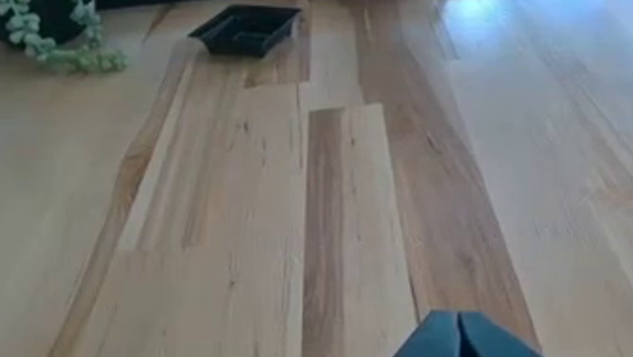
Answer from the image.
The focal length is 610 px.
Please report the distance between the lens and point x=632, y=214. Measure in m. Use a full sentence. Measured from the camera, point x=632, y=214 is 0.263 m away.
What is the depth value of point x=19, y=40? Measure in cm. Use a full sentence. In this image, the depth of point x=19, y=40 is roughly 47.0 cm.
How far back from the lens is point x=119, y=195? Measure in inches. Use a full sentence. Measured from the camera, point x=119, y=195 is 13.2 in away.
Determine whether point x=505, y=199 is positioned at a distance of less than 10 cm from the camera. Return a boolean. false
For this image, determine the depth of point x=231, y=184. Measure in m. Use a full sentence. The distance from the camera to point x=231, y=184 is 0.328 m.
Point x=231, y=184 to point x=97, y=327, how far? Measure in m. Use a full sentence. Taking depth into account, point x=231, y=184 and point x=97, y=327 are 0.101 m apart.
